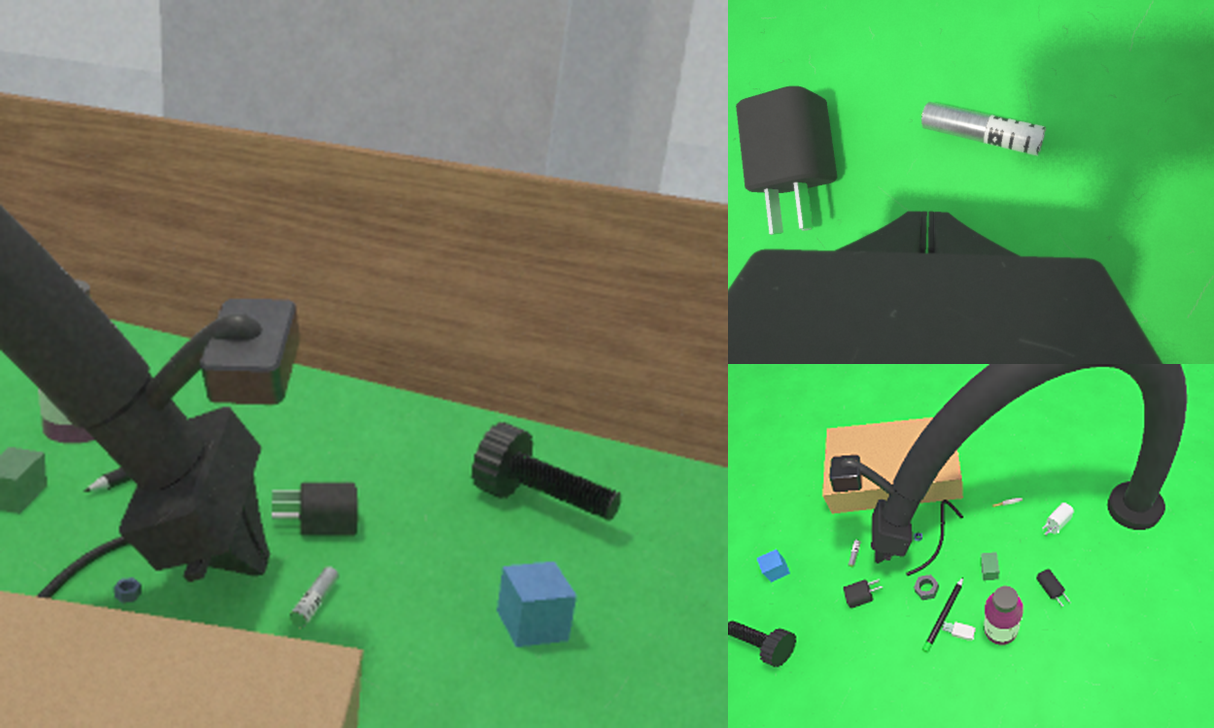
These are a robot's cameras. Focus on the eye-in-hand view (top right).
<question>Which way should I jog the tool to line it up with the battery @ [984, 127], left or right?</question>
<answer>Right, that's it.</answer>
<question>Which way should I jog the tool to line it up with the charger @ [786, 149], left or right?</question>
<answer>Left, that's it.</answer>
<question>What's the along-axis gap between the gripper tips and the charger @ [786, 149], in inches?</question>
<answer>0.3 in along the approach axis.</answer>
